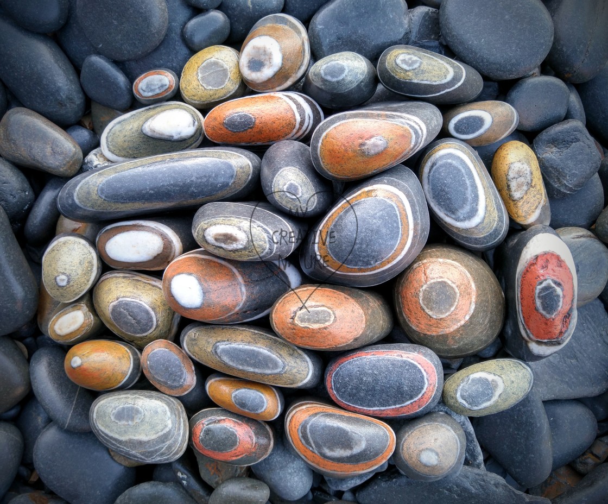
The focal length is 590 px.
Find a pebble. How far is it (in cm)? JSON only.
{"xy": [153, 185], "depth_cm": 31.7}
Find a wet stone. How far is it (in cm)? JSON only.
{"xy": [252, 354], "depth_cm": 31.9}
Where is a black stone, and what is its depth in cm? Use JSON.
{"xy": [59, 391], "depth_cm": 35.4}
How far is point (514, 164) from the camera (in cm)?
34.1
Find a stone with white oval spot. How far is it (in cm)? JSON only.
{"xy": [141, 426], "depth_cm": 33.5}
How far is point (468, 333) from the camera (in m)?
0.32
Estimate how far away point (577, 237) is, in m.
0.36
